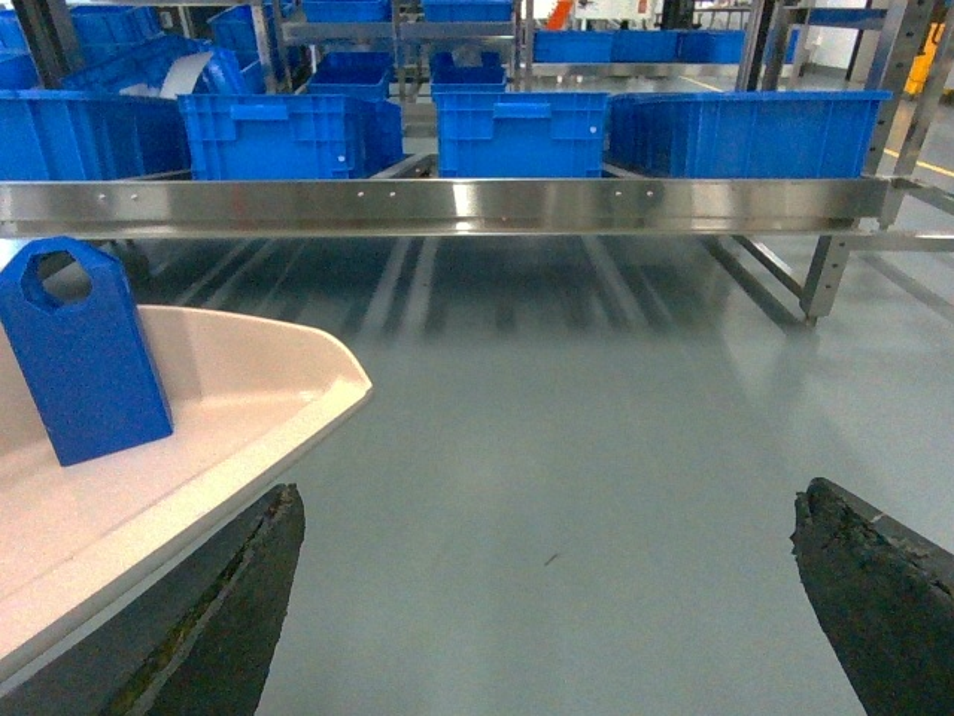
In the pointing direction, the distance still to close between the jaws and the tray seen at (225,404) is 163 millimeters.
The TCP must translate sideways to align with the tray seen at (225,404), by 139 millimeters to the left.
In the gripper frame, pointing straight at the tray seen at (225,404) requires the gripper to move down.
